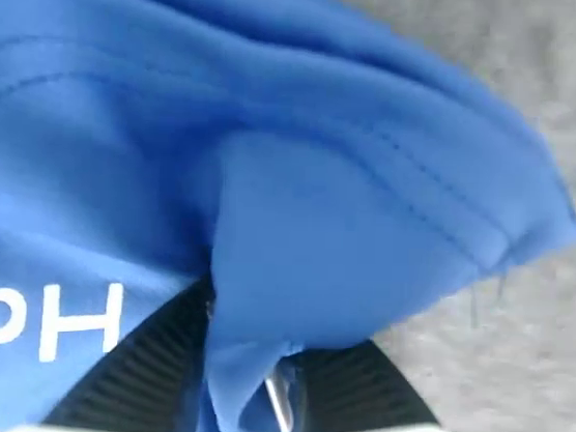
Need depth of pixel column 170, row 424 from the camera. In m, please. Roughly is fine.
approx. 0.08 m
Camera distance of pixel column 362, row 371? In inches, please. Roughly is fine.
approx. 4 in
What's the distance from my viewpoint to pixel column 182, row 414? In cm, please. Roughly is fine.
approx. 9 cm
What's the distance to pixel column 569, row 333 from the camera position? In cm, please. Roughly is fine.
approx. 15 cm
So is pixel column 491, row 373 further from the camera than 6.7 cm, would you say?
yes
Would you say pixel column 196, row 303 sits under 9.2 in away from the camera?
yes
